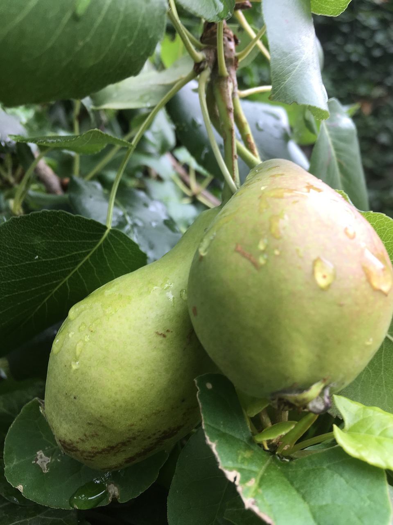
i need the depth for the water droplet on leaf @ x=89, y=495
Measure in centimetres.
Approximately 22.1 centimetres.
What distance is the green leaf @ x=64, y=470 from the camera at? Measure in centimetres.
About 22.7 centimetres from the camera.
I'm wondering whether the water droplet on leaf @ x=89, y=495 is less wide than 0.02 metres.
yes
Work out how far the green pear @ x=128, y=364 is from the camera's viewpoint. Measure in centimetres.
That's 19.4 centimetres.
